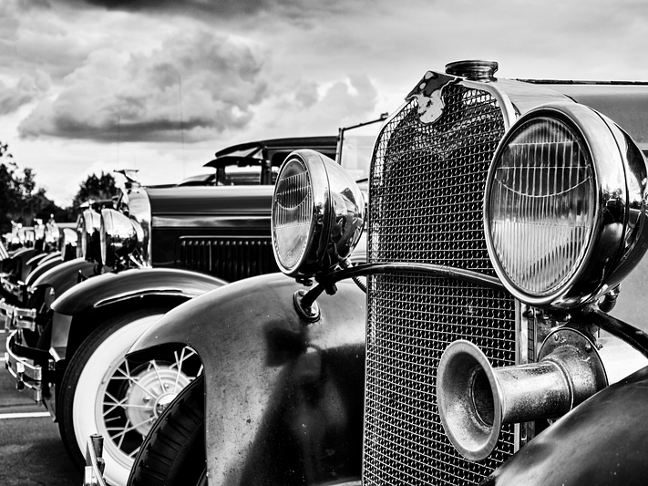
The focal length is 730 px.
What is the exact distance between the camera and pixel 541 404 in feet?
3.54

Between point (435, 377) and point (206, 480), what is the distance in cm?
77

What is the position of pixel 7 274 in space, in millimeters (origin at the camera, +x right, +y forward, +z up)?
(-4184, 9746, -422)

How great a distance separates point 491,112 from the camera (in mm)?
1366

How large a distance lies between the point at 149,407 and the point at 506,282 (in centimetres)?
281

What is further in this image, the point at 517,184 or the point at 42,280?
the point at 42,280

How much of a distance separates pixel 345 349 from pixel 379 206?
44 centimetres

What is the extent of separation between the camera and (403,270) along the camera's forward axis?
5.10 feet

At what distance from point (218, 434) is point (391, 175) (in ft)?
2.50

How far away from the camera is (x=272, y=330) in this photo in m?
1.96

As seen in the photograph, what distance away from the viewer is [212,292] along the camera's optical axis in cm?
217

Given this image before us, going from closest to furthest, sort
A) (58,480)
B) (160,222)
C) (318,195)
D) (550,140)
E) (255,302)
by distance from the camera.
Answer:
(550,140)
(318,195)
(255,302)
(58,480)
(160,222)

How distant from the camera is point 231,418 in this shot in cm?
182

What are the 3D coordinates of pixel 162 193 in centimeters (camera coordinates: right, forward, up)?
(-116, 528, 35)

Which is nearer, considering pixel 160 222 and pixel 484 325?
pixel 484 325

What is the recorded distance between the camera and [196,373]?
3721mm

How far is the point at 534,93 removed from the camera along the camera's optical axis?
4.73 feet

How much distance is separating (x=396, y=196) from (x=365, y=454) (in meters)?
0.64

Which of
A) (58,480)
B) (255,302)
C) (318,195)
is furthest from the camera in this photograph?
(58,480)

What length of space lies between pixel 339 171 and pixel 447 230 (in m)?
0.39

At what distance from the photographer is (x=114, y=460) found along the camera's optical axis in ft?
11.4

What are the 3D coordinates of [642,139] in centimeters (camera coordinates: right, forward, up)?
(71, 164, 23)
